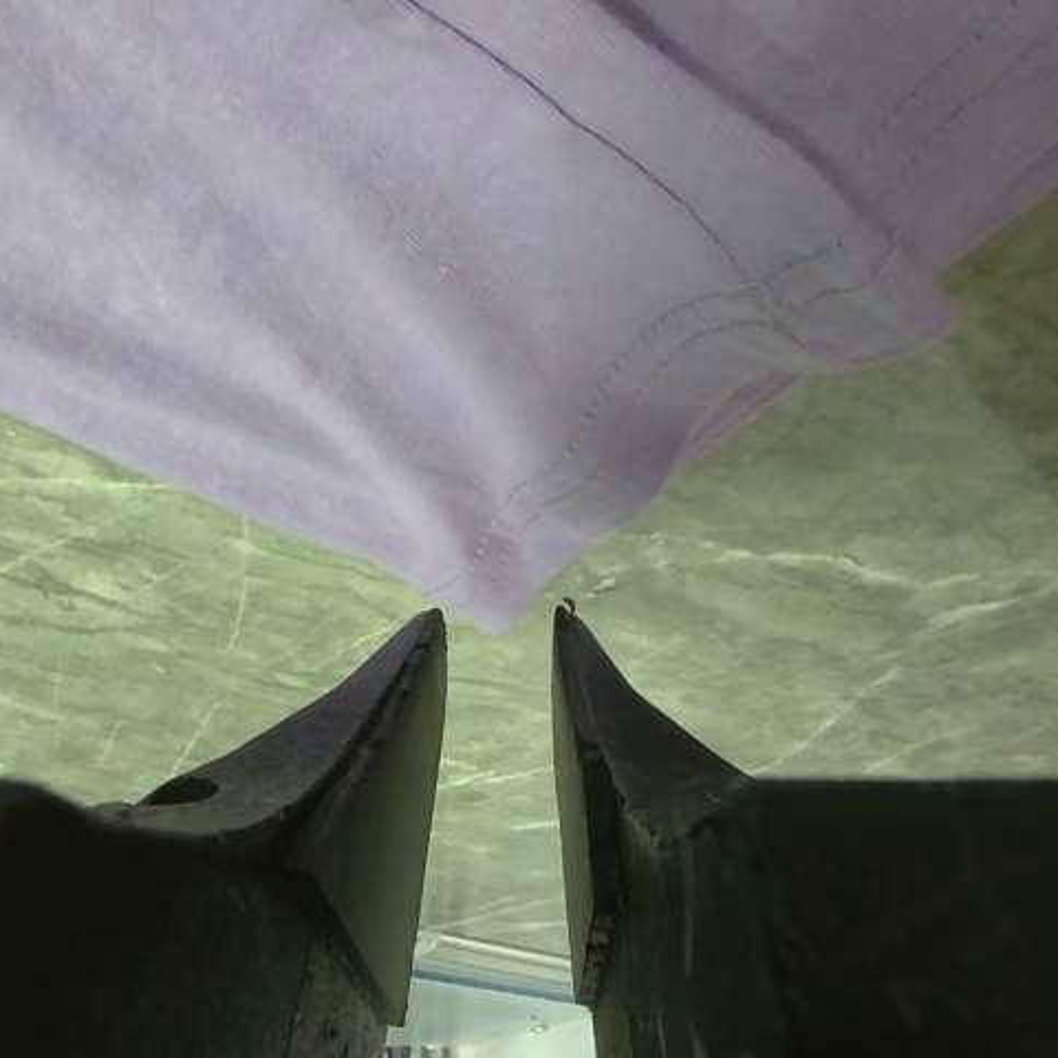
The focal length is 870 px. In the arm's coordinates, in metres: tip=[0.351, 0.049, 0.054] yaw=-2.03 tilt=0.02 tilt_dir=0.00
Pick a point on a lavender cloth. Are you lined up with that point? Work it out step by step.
Lavender cloth: pixel (408, 276)
Where the gripper would land: (502, 488)
Gap right in the picture ~ -0.014 m
Gap up in the picture ~ 0.048 m
Picture right, in the arm's axes = (cos(yaw), sin(yaw)) = (cos(-2.03), sin(-2.03)) = (-0.443, -0.896)
Picture up, in the arm's axes = (-sin(yaw), cos(yaw)) = (0.896, -0.443)
Move = gap right * picture right + gap up * picture up = -0.014 * (-0.443, -0.896) + 0.048 * (0.896, -0.443) = (0.049, -0.009) m
Target = tip + move = (0.351, 0.049) + (0.049, -0.009) = (0.400, 0.040) m
Distance to move = sqrt(0.049**2 + (-0.009)**2) = 0.050 m
Lined up (within 0.02 m)? 0.050 >= 0.02, so no
